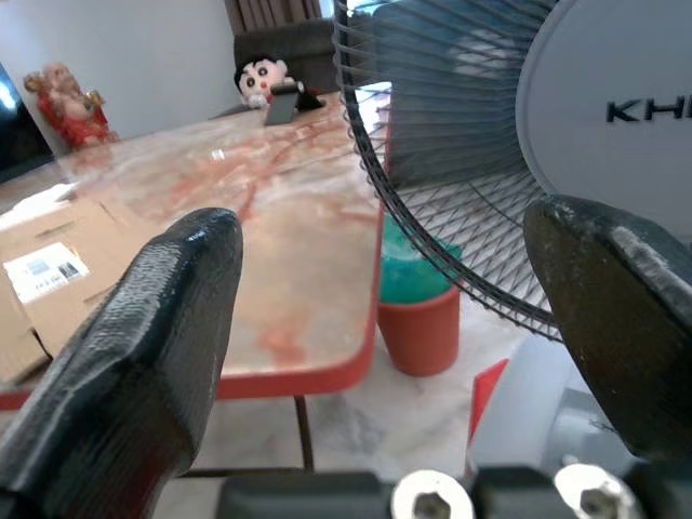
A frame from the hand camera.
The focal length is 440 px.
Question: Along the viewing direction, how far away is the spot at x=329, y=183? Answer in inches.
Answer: 19.0 in.

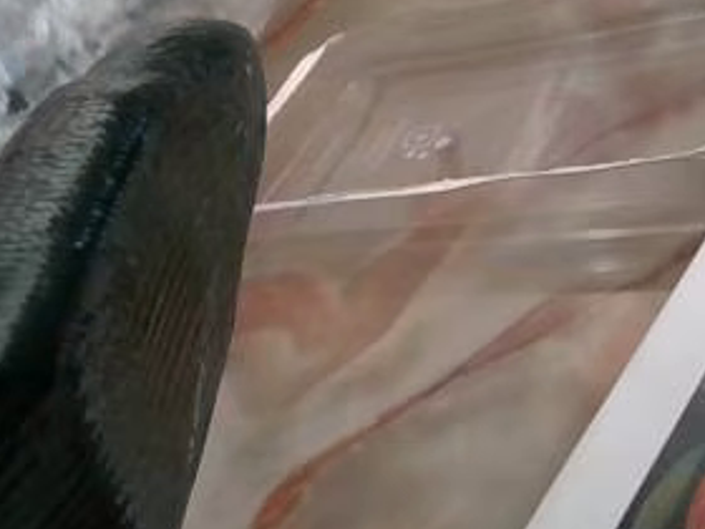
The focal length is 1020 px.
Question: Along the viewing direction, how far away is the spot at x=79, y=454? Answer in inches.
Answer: 2.5 in.

